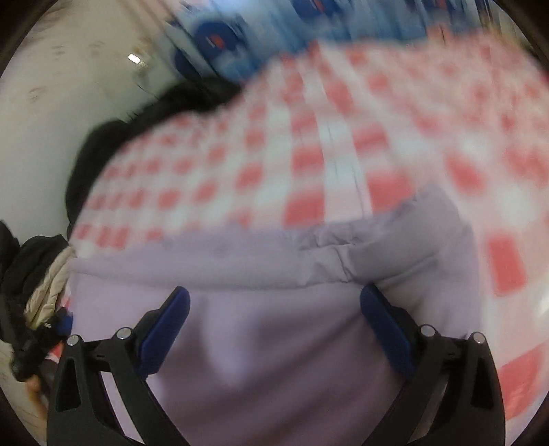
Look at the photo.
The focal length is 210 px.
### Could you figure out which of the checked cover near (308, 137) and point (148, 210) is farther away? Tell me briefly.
Looks like point (148, 210).

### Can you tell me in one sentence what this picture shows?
A dark gripper with blue-tipped fingers is at a crumpled pale lavender cloth lying on a red-and-white checked surface, with blurry blue and white items in the background.

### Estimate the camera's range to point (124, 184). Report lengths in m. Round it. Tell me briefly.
Maybe 0.52 m.

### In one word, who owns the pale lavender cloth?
Unknown

